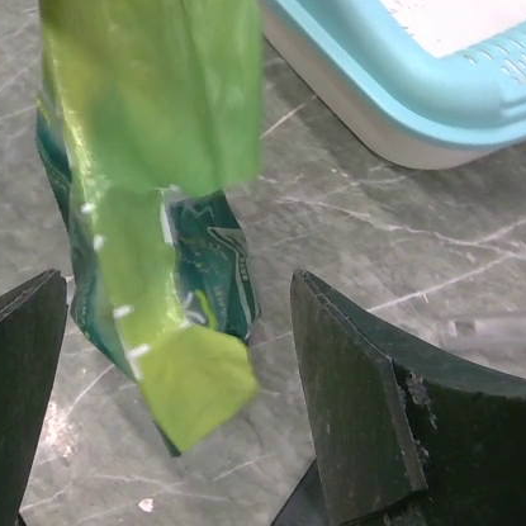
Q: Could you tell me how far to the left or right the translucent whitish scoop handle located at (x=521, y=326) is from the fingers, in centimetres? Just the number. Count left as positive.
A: -25.1
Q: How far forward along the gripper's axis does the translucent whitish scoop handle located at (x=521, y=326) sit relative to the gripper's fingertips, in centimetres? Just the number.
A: 9.7
